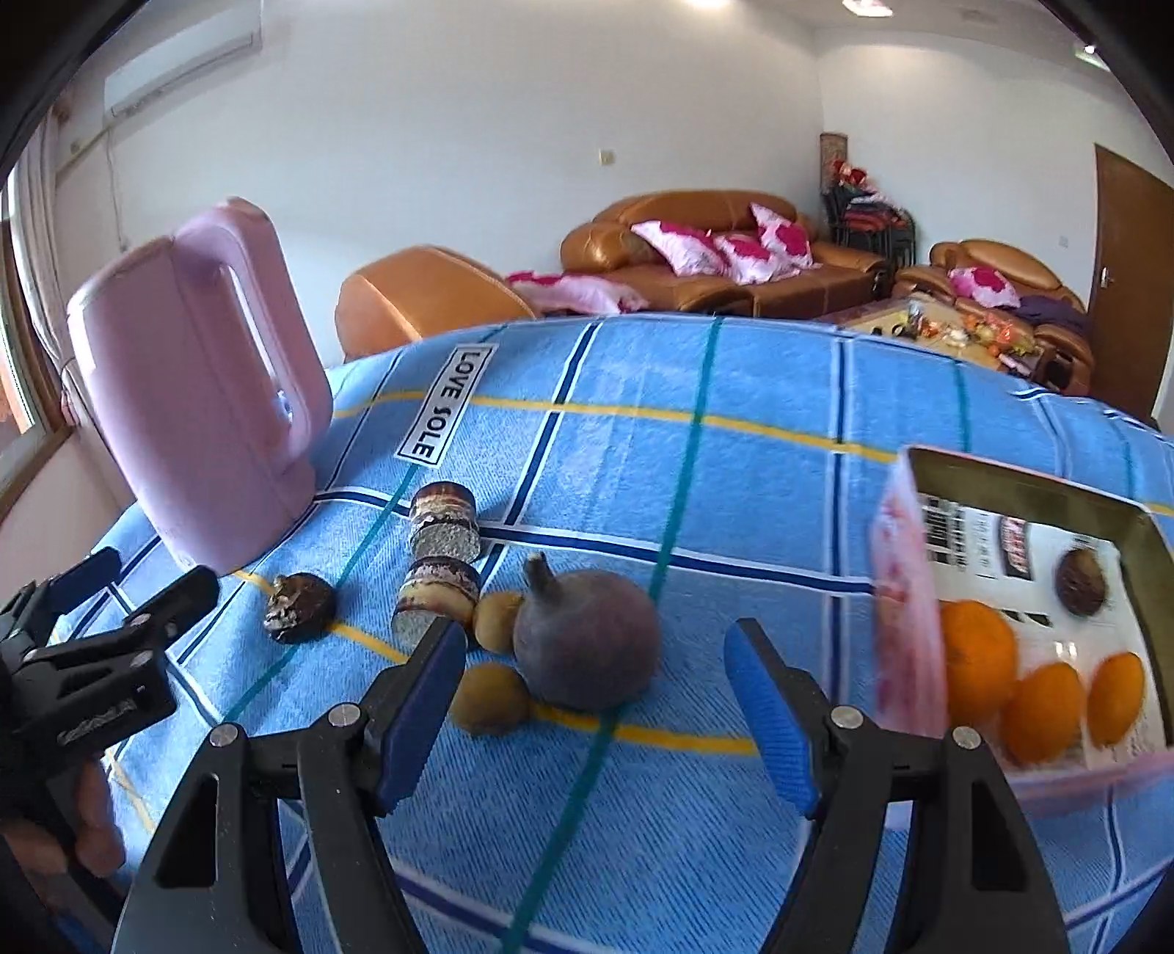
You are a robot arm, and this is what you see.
(1) Does the large purple round fruit at (588, 627) exceed the width that fits between gripper fingers opened to 3 centimeters? (Y/N)
Solution: Y
(2) the move from the box at (910, 660) to the large purple round fruit at (588, 627) in camera left/right, up/down, forward/back? Use centimetres.
Solution: left by 9.9, up by 1.2 and forward by 2.1
(3) To get the orange at (968, 650) over to the large purple round fruit at (588, 627), would it have to go right or left in the image?
Solution: left
